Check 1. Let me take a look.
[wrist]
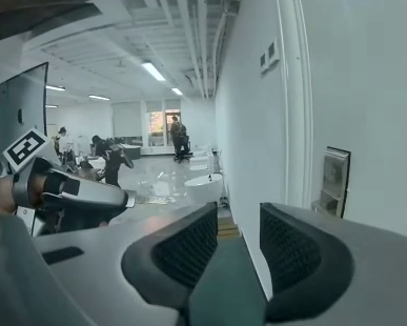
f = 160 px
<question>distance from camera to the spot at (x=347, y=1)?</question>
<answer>4.6 inches</answer>
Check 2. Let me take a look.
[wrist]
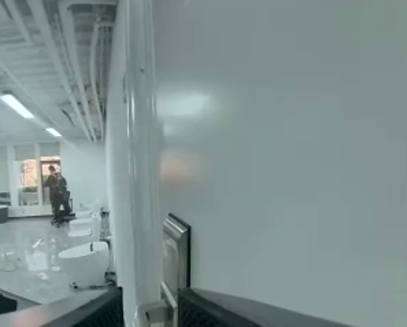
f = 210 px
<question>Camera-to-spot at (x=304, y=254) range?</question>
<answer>3.7 inches</answer>
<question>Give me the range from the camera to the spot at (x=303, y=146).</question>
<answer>3.9 inches</answer>
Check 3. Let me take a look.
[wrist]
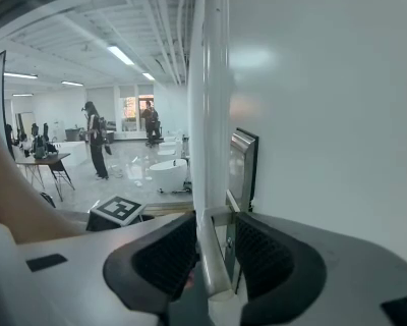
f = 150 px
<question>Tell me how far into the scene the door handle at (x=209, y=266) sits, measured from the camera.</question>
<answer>6.2 inches</answer>
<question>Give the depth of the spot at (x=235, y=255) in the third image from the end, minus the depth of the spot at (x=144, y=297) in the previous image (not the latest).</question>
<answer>43.9 inches</answer>
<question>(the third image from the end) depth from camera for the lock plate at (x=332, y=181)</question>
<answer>11.1 inches</answer>
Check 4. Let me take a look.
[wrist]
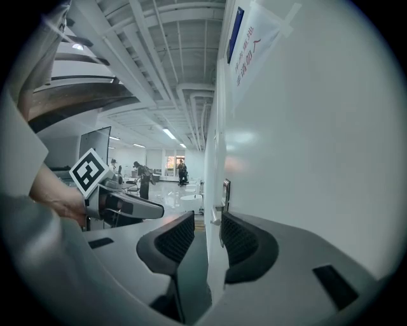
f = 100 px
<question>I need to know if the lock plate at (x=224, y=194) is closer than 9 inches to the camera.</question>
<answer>no</answer>
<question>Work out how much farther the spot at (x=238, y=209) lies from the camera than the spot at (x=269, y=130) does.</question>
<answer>5.1 inches</answer>
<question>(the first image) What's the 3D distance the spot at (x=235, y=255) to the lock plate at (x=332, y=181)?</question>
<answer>58.7 inches</answer>
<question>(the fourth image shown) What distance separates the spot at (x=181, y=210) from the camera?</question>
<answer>109.5 inches</answer>
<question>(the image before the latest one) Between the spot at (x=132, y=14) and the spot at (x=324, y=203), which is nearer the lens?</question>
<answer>the spot at (x=324, y=203)</answer>
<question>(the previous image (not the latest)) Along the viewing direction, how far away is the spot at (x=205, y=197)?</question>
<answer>17.5 inches</answer>
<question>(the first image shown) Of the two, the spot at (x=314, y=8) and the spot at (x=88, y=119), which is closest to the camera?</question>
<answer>the spot at (x=314, y=8)</answer>
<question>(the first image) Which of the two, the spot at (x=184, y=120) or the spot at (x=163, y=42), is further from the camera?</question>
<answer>the spot at (x=184, y=120)</answer>
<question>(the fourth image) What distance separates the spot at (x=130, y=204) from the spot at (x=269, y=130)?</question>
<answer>10.3 inches</answer>
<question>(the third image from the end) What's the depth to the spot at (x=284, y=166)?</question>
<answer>4.3 inches</answer>
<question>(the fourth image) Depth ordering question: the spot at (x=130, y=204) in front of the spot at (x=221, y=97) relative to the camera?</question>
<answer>yes</answer>
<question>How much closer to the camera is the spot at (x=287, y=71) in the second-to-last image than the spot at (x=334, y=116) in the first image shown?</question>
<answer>6.4 inches</answer>
